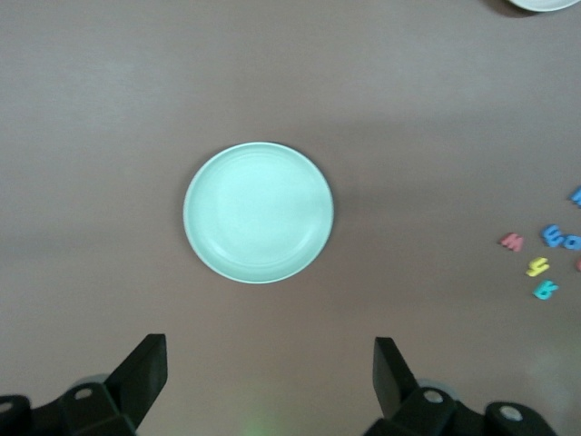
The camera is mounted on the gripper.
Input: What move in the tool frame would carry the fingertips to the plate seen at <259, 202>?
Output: Left: 3.8 centimetres, up: 6.1 centimetres, forward: 33.6 centimetres.
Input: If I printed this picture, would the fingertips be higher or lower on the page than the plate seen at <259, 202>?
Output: Lower.
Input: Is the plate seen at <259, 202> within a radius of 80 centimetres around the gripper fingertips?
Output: Yep.
